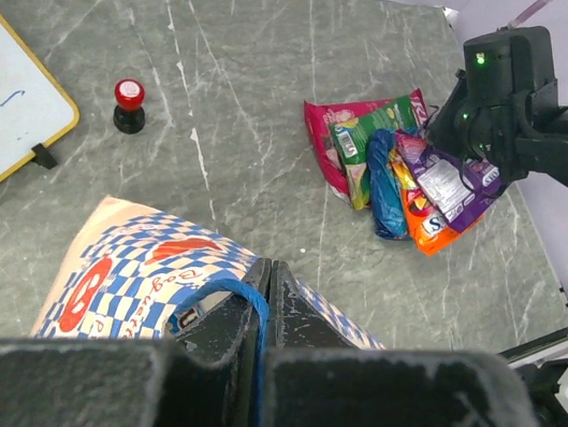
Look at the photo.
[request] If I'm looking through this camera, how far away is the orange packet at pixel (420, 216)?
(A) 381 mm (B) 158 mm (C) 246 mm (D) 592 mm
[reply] (D)
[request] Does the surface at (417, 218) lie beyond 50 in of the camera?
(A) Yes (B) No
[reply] (B)
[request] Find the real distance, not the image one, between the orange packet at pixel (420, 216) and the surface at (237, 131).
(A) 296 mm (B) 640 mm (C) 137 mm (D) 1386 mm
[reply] (A)
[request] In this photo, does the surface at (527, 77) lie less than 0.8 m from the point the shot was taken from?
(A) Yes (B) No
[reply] (A)
